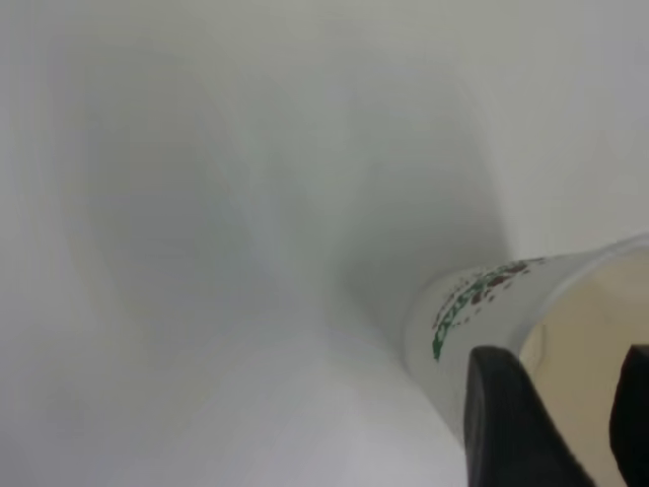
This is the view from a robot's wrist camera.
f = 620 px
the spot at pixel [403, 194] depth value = 0.270 m
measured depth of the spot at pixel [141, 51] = 0.247 m
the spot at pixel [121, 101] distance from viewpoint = 0.247 m
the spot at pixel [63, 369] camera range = 0.249 m
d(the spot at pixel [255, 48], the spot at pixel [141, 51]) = 0.045 m
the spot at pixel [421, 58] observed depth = 0.268 m
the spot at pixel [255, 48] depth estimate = 0.255 m
